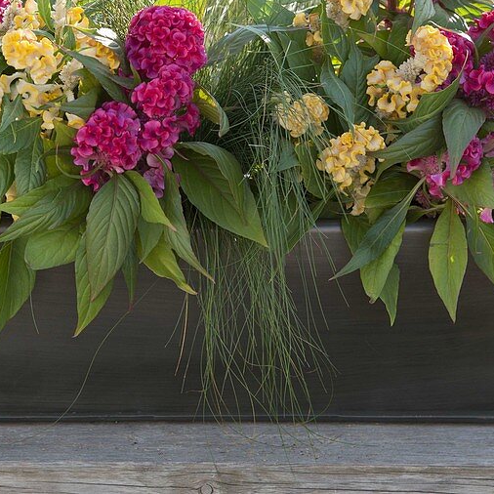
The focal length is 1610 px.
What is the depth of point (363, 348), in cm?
128.4
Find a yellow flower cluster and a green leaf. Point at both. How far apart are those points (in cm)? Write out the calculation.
Yellow flower cluster: pixel (411, 74), depth ≈ 123.0 cm
Green leaf: pixel (110, 230), depth ≈ 118.8 cm
Difference across the image ≈ 25.5 cm
Depth difference = 123.0 - 118.8 = 4.2 cm
Total distance = sqrt(difference across the image^2 + depth difference^2) = sqrt(25.5^2 + 4.2^2) = 25.8 cm
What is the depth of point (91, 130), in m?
1.168
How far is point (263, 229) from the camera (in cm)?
122.8
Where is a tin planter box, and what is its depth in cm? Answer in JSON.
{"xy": [153, 367], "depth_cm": 128.9}
